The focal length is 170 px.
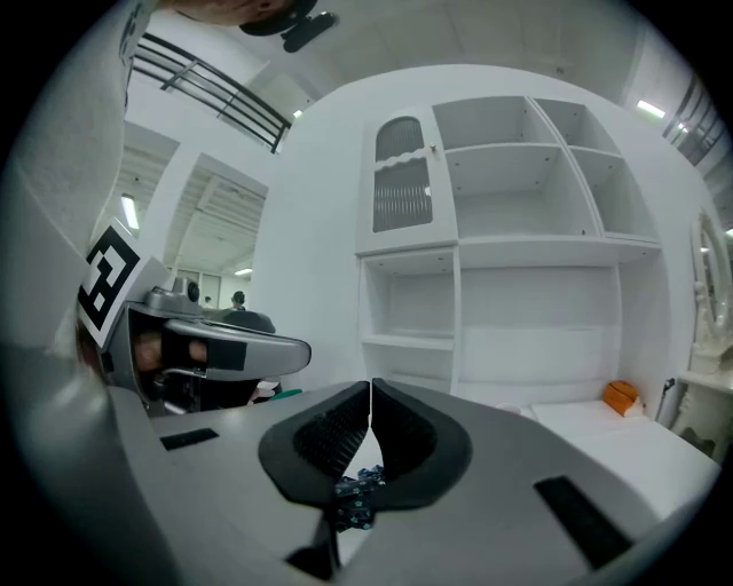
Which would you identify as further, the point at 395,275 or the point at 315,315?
the point at 315,315

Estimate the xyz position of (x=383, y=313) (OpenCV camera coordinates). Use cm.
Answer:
(6.4, 7.9, 69.1)

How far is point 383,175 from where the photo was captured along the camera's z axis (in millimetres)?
559

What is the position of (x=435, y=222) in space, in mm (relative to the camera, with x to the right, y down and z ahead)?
(193, -200, 450)

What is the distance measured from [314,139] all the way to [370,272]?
6.104ft

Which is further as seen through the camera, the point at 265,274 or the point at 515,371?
the point at 265,274

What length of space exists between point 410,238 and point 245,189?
226.6cm

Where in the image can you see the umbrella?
(361,496)

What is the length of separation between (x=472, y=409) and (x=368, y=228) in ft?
1.851

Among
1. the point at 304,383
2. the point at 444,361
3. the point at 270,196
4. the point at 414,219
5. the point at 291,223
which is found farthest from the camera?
the point at 270,196

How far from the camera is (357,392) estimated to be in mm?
97

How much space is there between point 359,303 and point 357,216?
1.013ft

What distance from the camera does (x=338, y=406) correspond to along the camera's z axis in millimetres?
77

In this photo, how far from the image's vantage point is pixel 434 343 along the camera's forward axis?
433 millimetres

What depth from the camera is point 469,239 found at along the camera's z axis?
41.5cm

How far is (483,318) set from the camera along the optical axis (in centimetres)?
59.3

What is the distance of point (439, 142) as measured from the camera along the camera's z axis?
46.1 cm

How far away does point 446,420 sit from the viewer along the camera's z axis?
0.192 feet
